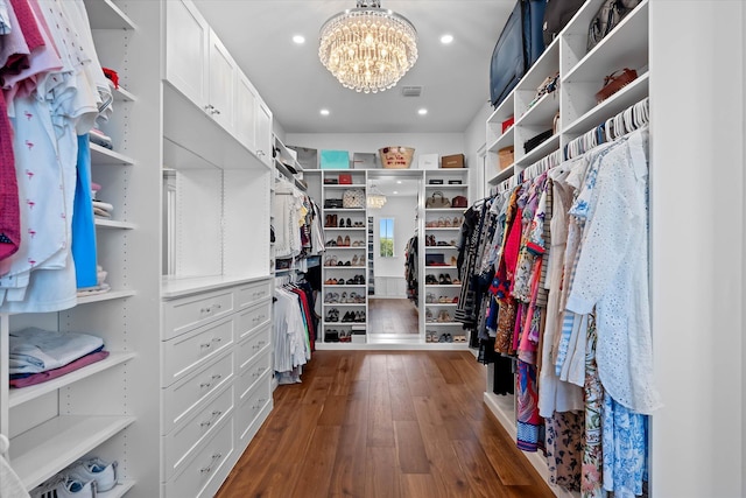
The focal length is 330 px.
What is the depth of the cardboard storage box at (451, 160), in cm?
444.1
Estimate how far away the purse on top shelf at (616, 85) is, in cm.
149.2
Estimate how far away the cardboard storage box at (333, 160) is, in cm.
455.1
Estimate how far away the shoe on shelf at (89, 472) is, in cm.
123.7
